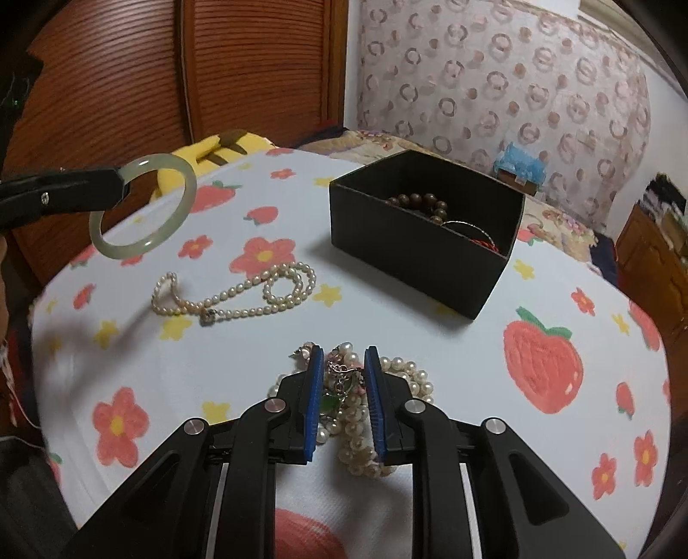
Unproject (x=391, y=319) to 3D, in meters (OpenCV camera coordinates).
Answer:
(0.031, 0.019, 0.167)

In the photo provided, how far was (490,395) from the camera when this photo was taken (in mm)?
129

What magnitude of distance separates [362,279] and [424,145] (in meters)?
2.084

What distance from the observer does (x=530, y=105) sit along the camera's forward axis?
1122 mm

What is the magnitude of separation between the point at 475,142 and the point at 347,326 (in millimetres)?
2042

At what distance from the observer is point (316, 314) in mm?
169

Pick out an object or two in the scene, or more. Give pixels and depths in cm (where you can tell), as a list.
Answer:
- thin pearl necklace (241, 292)
- green stone (330, 403): 11.9 cm

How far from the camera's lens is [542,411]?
0.384 ft

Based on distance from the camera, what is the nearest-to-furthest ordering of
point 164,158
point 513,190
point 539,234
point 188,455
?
point 188,455
point 164,158
point 513,190
point 539,234

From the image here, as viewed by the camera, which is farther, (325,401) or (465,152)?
(465,152)

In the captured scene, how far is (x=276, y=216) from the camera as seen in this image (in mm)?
249

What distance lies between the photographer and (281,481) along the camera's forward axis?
10.0 centimetres

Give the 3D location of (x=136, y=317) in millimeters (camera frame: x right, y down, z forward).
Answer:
(-162, 21, 160)

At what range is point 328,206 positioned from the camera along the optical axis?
0.861 ft

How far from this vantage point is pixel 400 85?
156.9cm

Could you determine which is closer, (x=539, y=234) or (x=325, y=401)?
(x=325, y=401)

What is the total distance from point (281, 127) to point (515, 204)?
42.38 inches

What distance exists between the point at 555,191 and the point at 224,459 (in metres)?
2.209
